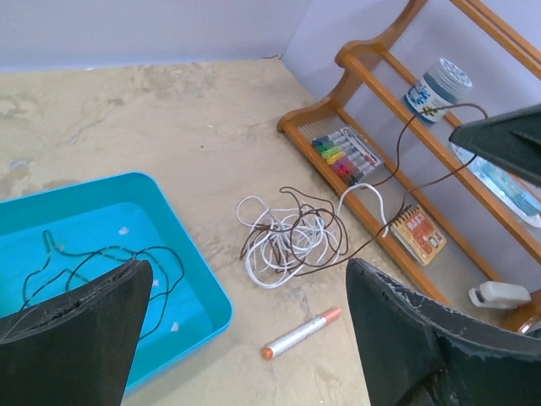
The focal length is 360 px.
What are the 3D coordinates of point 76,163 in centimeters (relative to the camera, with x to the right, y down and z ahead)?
(-22.2, -4.5, 41.1)

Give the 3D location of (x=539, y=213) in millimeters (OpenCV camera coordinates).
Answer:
(406, 16, 547)

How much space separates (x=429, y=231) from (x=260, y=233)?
311 mm

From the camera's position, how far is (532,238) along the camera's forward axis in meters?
0.470

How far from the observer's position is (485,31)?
1.710ft

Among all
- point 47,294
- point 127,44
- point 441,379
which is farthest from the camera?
point 127,44

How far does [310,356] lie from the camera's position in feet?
1.337

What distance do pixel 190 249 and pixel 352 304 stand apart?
0.814ft

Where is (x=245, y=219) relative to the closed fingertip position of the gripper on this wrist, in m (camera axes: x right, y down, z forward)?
(-0.023, -0.005, 0.333)

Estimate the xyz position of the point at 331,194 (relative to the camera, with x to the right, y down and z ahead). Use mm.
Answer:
(100, -13, 594)

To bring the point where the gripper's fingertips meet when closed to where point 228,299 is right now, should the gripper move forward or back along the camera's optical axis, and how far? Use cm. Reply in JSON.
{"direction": "forward", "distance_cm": 18.7}

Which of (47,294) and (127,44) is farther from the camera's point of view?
(127,44)

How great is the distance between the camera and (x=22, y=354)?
6.8 cm

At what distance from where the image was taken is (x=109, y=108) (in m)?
0.483

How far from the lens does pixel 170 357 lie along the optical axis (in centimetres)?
33.6

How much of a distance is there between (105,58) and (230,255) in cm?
34.7

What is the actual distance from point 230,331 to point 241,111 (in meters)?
0.372

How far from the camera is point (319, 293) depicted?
46.5cm

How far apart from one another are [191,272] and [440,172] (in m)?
0.514

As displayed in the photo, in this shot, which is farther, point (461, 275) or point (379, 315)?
point (461, 275)

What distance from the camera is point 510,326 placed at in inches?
22.16

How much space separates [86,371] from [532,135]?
11.44 inches

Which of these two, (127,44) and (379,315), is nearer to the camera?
(379,315)

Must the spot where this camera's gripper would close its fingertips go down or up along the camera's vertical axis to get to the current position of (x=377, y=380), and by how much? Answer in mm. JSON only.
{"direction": "down", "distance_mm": 27}

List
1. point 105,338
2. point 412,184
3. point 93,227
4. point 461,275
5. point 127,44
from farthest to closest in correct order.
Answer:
point 412,184 > point 461,275 > point 127,44 > point 93,227 > point 105,338

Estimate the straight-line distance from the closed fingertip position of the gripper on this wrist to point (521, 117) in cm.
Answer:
22.5

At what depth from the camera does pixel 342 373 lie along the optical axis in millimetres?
414
